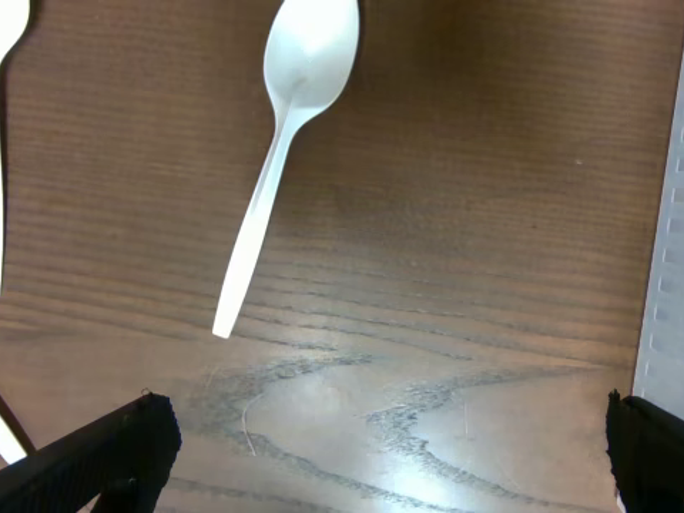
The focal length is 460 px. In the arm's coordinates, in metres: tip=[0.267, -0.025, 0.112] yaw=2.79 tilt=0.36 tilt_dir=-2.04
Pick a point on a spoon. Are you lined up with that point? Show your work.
Spoon: pixel (312, 44)
Spot straight below the gripper: (372, 303)
Gap right in the image ≈ -0.027 m
Gap up in the image ≈ 0.115 m
Image right, in the arm's axes = (cos(yaw), sin(yaw)) = (cos(2.79), sin(2.79)) = (-0.939, 0.344)
Image up, in the arm's axes = (-sin(yaw), cos(yaw)) = (-0.344, -0.939)
Move = gap right · image right + gap up · image up = -0.027 · (-0.939, 0.344) + 0.115 · (-0.344, -0.939) = (-0.014, -0.117) m
Target = tip + move = (0.267, -0.025) + (-0.014, -0.117) = (0.253, -0.142) m
Distance to move = √((-0.014)² + (-0.117)²) = 0.118 m
Lined up (within 0.02 m)? 0.118 ≥ 0.02, so no
